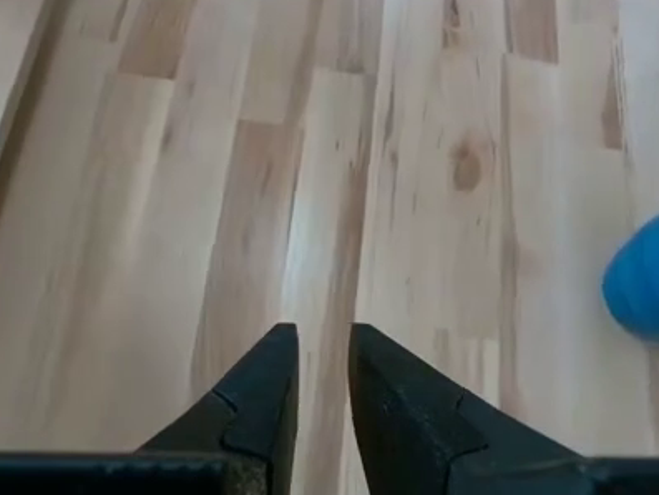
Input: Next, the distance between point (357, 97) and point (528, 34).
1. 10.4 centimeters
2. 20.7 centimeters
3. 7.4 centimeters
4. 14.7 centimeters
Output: 4
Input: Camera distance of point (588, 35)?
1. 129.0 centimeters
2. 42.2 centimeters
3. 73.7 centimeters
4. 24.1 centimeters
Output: 2
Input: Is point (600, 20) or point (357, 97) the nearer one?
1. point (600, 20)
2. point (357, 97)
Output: 2
